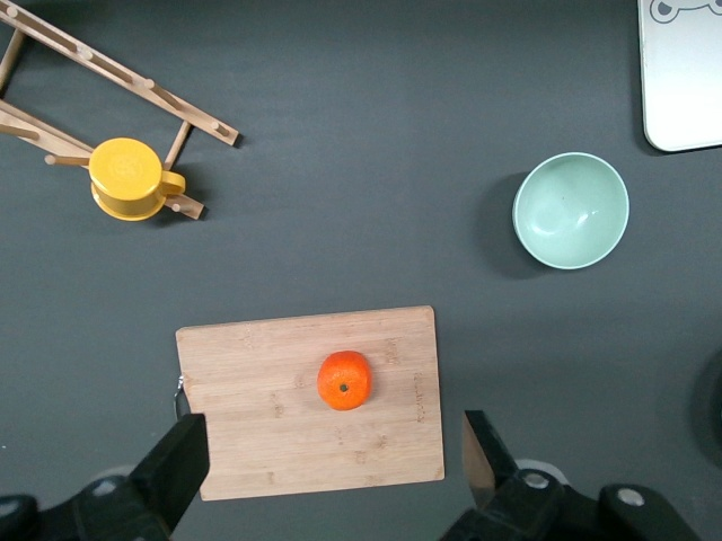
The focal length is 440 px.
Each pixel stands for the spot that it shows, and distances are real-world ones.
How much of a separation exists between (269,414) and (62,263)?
12.97 inches

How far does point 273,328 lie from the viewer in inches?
22.02

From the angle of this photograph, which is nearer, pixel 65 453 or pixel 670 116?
pixel 670 116

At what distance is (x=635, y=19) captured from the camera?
532 mm

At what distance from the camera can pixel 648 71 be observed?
0.53m

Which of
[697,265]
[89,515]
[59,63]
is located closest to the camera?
[89,515]

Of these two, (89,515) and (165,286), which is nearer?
(89,515)

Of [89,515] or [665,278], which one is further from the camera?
[665,278]

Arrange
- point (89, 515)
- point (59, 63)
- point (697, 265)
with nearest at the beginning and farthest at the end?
1. point (89, 515)
2. point (59, 63)
3. point (697, 265)

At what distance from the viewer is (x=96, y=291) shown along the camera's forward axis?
562 mm

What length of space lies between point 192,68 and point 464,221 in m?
0.39

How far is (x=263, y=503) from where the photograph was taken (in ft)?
1.97

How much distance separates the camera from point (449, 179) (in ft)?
1.81

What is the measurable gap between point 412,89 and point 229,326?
37.5cm

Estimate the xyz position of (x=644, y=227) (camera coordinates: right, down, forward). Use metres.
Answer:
(0.363, -0.062, 0.562)

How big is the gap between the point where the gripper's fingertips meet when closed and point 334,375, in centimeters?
35.7

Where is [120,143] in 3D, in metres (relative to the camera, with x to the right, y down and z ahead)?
(-0.248, -0.134, 0.441)

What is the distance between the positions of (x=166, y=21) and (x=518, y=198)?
18.60 inches

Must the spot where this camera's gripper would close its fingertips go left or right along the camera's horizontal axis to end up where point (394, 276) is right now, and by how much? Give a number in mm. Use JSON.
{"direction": "right", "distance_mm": 49}

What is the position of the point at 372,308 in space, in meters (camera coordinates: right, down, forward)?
(0.011, 0.043, 0.570)

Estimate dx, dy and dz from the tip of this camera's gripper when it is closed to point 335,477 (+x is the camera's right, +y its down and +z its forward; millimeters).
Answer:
(-29, 210, 423)

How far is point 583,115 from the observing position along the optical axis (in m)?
0.54

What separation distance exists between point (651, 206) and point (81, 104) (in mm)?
729

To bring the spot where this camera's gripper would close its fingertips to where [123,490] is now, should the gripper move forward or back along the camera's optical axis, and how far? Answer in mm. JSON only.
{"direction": "back", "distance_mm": 60}

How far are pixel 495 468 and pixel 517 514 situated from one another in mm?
24

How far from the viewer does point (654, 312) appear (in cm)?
57.6

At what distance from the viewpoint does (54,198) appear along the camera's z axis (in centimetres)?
54.7
